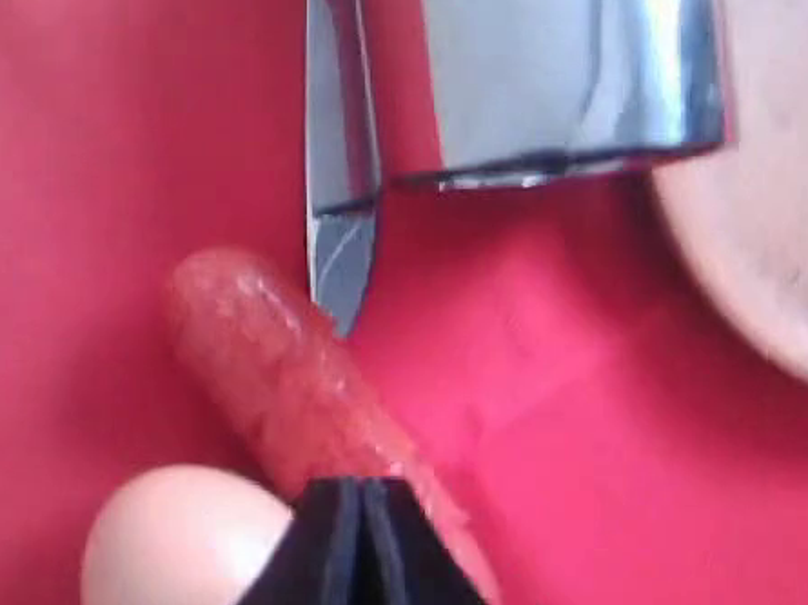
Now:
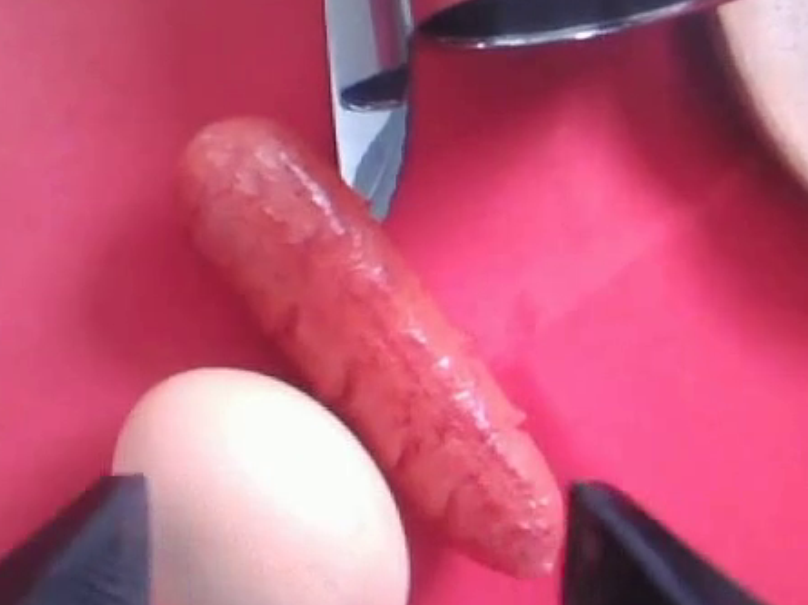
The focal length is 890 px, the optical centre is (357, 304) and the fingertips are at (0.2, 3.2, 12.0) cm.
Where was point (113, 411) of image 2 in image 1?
[89, 498]
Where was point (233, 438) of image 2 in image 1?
[202, 537]
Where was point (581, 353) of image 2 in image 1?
[522, 459]
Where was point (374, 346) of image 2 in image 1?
[334, 452]
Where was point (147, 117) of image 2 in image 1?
[138, 235]
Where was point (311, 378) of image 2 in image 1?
[274, 477]
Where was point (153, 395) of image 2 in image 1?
[130, 491]
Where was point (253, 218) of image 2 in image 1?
[231, 338]
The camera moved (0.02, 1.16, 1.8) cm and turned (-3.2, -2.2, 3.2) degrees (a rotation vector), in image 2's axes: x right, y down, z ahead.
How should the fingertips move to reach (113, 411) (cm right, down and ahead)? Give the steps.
Same point in image 1: (89, 498)
Lens distortion: small
Without the rotation = (89, 498) rotated by (3.2, 2.2, -3.2) degrees = (138, 458)
Shift in y = 458 - 411 = 47 px
Pixels from centre = 458 - 304 = 154 px
Depth = (focal length * move down - pixels from centre * move ahead) / shift = (890 * 1.16 - 154 * 1.8) / 47 = (1032.4 - 277.2) / 47 = 755.2 / 47 = 16.1 cm
Right of the camera = (x - centre x) * depth / focal length = (113 - 357) * 16.1 / 890 = -4.4 cm
Down from the camera = (y - centre y) * depth / focal length = (411 - 304) * 16.1 / 890 = 1.9 cm
Offset = (right, down, depth) - fingertips = (-4.4, 1.9, 16.1) - (0.2, 3.2, 12.0) = (-4.6, -1.3, 4.1) cm
Is that point where the fingertips would close? no
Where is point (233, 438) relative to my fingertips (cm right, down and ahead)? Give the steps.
Same point in image 1: (202, 537)
Lens distortion: small
Without the rotation = (202, 537) rotated by (3.2, 2.2, -3.2) degrees = (250, 491)
Shift in y = 491 - 438 = 53 px
Pixels from centre = 491 - 304 = 187 px
Depth = (focal length * move down - pixels from centre * move ahead) / shift = (890 * 1.16 - 187 * 1.8) / 53 = (1032.4 - 336.6) / 53 = 695.8 / 53 = 13.1 cm
Right of the camera = (x - centre x) * depth / focal length = (233 - 357) * 13.1 / 890 = -1.8 cm
Down from the camera = (y - centre y) * depth / focal length = (438 - 304) * 13.1 / 890 = 2.0 cm
Offset = (right, down, depth) - fingertips = (-1.8, 2.0, 13.1) - (0.2, 3.2, 12.0) = (-2.0, -1.2, 1.1) cm
Is that point where the fingertips would close? maybe
